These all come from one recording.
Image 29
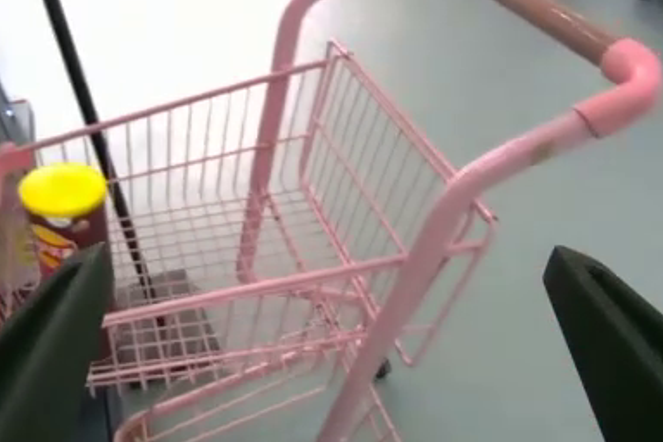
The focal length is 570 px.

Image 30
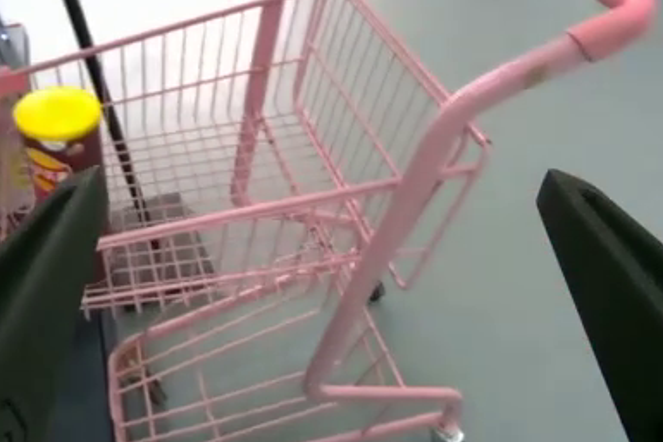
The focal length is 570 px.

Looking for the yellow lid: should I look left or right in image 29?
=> Left
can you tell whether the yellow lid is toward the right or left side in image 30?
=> Left
